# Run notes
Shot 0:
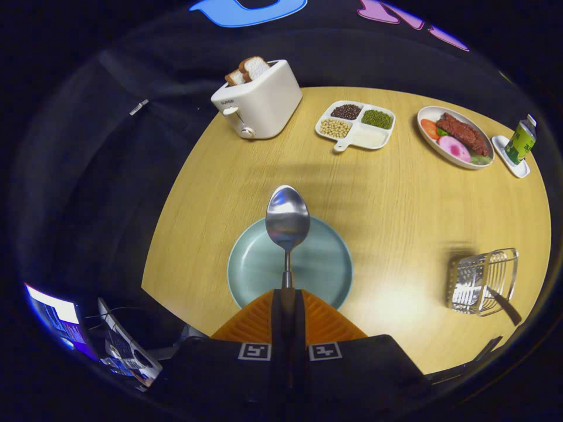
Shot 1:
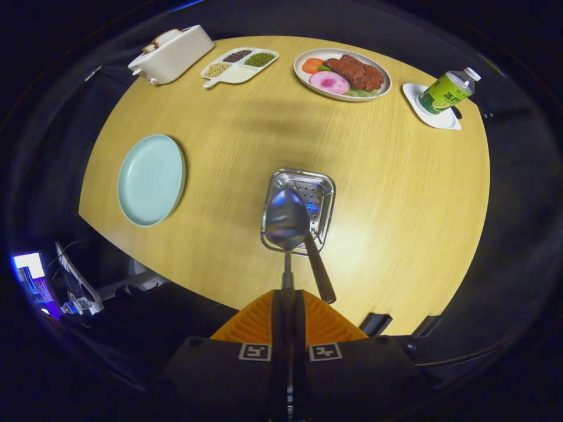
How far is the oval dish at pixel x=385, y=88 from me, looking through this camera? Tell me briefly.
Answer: 25.6 cm or so.
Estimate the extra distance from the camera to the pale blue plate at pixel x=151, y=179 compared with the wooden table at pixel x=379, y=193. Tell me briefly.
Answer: The gap is 5.7 cm.
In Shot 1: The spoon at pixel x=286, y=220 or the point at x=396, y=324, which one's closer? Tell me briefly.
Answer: Looks like the spoon at pixel x=286, y=220.
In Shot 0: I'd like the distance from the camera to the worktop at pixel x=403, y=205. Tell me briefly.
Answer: Maybe 27.2 cm.
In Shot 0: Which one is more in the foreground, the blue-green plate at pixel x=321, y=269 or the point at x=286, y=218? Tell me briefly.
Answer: The point at x=286, y=218 is in front.
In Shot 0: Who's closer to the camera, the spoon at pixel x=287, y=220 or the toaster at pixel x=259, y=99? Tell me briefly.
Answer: It looks like the spoon is nearer.
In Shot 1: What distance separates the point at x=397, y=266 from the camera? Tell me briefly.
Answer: Approximately 27.7 cm.
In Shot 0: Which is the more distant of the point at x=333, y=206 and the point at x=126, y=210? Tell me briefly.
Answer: The point at x=126, y=210, it's more distant.
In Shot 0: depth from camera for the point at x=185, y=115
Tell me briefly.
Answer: 70.5 cm or so.
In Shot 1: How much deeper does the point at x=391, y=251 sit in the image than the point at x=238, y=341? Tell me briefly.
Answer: The point at x=391, y=251 sits 20.8 cm further back.
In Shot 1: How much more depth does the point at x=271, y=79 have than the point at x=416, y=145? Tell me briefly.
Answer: Approximately 4.5 cm.
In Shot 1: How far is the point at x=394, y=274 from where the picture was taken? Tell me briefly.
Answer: Its depth is about 27.8 cm.
